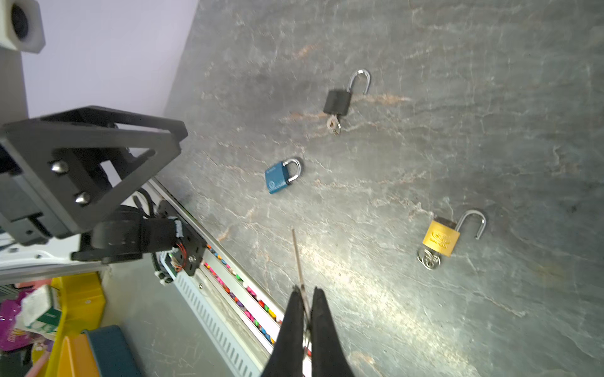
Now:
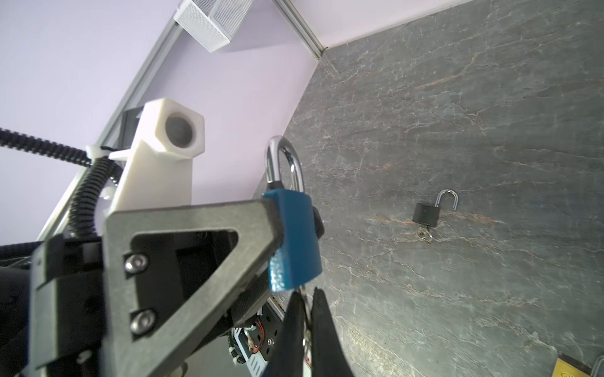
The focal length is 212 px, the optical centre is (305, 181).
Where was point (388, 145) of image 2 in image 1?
[305, 24]
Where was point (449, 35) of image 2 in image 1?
out of view
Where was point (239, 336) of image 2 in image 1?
[165, 260]
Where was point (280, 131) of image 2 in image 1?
[185, 25]
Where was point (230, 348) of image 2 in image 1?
[157, 272]
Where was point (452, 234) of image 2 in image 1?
[361, 121]
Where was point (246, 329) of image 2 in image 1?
[169, 252]
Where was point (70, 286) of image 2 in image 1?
moved
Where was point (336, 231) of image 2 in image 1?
[250, 138]
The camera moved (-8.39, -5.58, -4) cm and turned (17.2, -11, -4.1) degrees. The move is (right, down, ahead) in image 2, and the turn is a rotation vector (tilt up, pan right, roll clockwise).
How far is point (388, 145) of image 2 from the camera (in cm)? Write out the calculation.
Match in image 1: (305, 24)
Lens distortion: small, but non-square pixels can throw off triangulation
Depth: about 43.1 cm
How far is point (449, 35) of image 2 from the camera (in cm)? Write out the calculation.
Match in image 1: out of view, so can't triangulate
Depth: about 43.5 cm
